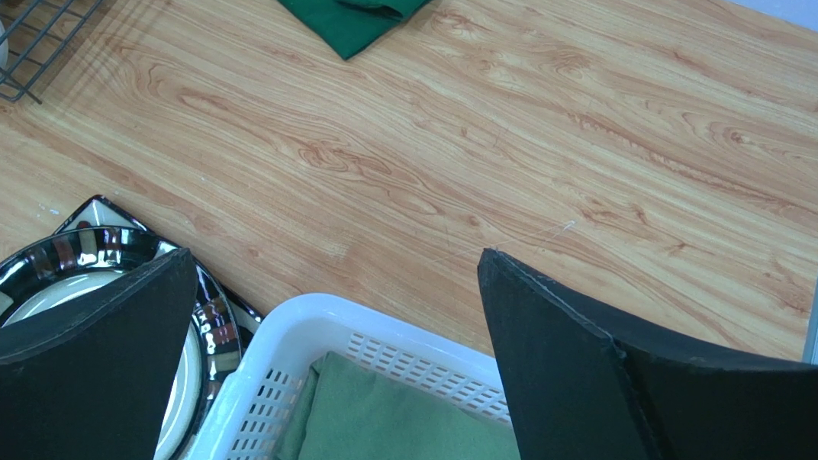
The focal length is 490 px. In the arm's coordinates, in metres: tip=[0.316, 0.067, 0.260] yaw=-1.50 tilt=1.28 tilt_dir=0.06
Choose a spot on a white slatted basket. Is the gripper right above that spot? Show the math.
White slatted basket: pixel (320, 323)
Going straight down, the gripper lands at: (335, 335)
Offset right in the picture ≈ -0.010 m
Offset up in the picture ≈ 0.006 m
Picture right, in the arm's axes = (cos(yaw), sin(yaw)) = (cos(-1.50), sin(-1.50)) = (0.071, -0.997)
Picture up, in the arm's axes = (-sin(yaw), cos(yaw)) = (0.997, 0.071)
Move = offset right · picture right + offset up · picture up = -0.010 · (0.071, -0.997) + 0.006 · (0.997, 0.071) = (0.005, 0.010) m
Goal = tip + move = (0.316, 0.067) + (0.005, 0.010) = (0.321, 0.077) m
Length of the move = √(0.005² + 0.010²) = 0.011 m
Lined up (within 0.02 m)? 0.011 < 0.02, so yes
